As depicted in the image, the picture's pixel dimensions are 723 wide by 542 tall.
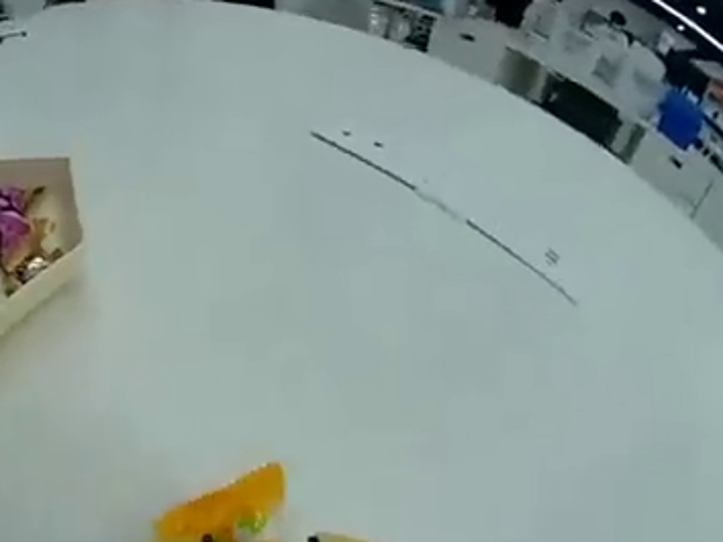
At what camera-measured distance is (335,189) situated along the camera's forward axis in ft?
1.164

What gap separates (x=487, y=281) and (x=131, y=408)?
0.831 feet

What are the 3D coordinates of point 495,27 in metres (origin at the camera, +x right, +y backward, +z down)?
(0.814, -2.074, -1.376)

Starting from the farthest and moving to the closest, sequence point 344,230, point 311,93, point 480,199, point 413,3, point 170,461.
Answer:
point 413,3, point 311,93, point 480,199, point 344,230, point 170,461

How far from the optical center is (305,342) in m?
0.231

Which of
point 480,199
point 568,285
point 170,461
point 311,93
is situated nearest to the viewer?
point 170,461

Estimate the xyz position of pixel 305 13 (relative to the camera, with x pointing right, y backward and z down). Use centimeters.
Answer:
(-26.9, -255.7, -177.4)

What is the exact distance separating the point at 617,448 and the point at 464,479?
0.130m

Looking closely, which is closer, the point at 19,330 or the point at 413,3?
the point at 19,330

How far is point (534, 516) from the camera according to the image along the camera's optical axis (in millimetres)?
188

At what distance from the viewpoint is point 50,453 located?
145 millimetres

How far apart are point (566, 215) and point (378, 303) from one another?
0.990 feet

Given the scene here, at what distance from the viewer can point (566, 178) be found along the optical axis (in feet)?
1.768

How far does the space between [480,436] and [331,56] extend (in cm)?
68.2

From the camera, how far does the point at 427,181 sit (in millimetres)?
406

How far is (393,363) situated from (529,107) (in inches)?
29.88

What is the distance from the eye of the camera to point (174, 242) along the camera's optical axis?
0.869 ft

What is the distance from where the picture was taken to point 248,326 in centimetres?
22.9

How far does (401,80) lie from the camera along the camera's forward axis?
26.14 inches

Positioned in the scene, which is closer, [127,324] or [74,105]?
[127,324]

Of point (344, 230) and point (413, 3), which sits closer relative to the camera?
point (344, 230)

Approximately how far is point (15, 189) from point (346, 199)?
0.858 ft

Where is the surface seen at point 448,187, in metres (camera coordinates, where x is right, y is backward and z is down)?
(0.085, -0.407, -0.082)
